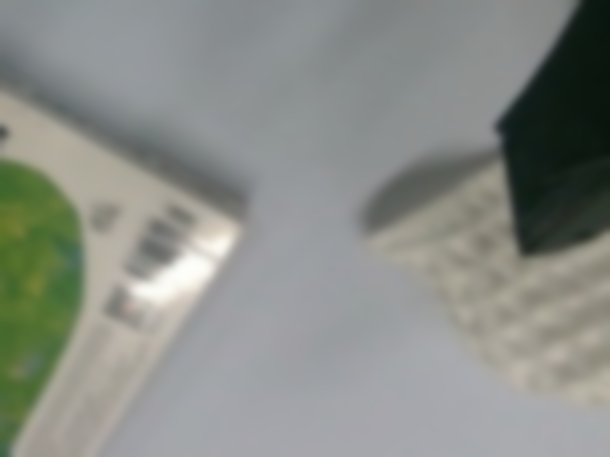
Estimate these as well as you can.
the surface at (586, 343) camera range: 174 millimeters
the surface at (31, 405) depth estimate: 205 millimeters
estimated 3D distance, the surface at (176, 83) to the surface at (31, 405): 137 millimeters
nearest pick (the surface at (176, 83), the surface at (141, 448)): The surface at (176, 83)
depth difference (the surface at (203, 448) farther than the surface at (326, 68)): 67 millimeters
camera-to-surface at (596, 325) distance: 174 millimeters
